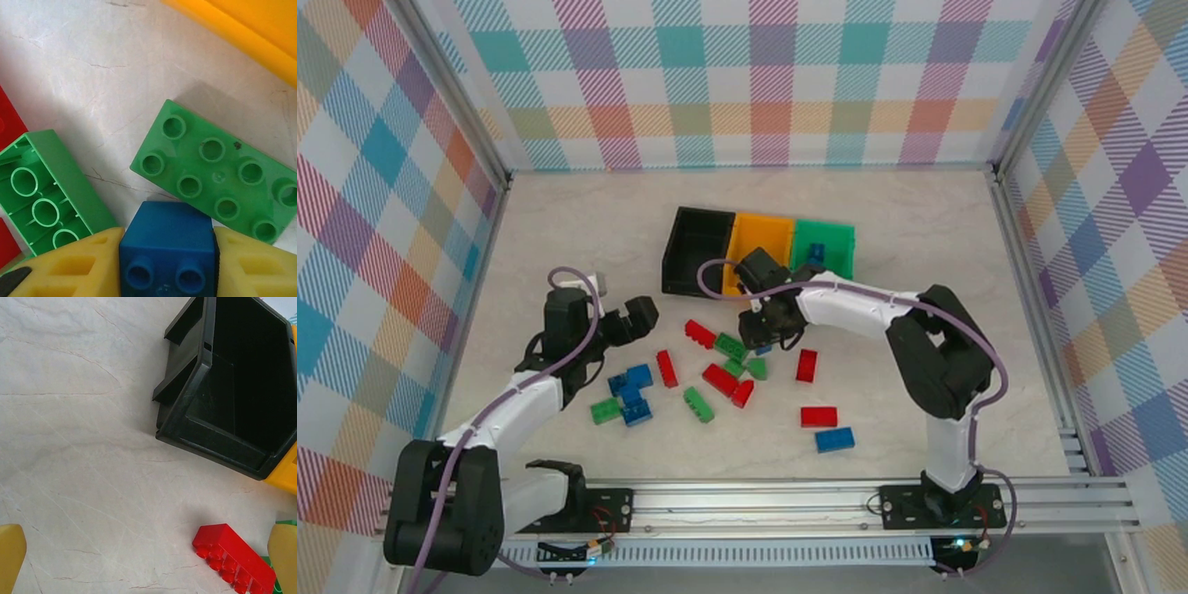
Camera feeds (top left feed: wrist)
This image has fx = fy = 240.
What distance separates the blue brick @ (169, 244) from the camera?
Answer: 0.076 meters
